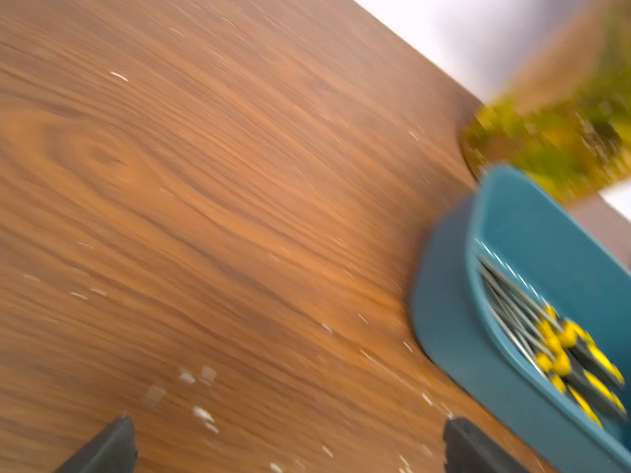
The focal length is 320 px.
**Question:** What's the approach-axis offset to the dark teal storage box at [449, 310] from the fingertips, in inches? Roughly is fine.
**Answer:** 3 in.

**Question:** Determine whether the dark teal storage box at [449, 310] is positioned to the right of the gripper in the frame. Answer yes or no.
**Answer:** Yes.

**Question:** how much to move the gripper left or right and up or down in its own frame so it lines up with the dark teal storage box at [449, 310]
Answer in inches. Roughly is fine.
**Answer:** Right 4 in, then down 1 in.

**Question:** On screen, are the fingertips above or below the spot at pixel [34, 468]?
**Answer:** Above.

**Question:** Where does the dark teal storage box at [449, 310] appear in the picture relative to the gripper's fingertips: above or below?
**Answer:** Above.

